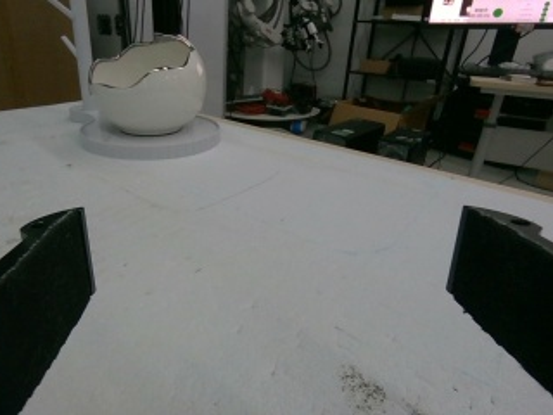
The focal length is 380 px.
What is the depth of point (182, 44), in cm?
42.3
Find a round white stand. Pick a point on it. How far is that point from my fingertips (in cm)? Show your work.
Where the fingertips would meet: at (259, 229), depth: about 11.2 cm
Round white stand: at (106, 142), depth: about 40.0 cm
Forward = object depth - fingertip depth = 40.0 - 11.2 = 28.8 cm
Right of the fingertips: about -14.0 cm
Down from the fingertips: about -7.5 cm
Total distance = sqrt(forward^2 + right^2 + down^2) = sqrt(28.8^2 + (-14.0)^2 + (-7.5)^2) = 32.9 cm
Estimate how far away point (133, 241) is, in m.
0.250
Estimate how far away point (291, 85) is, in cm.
306.4
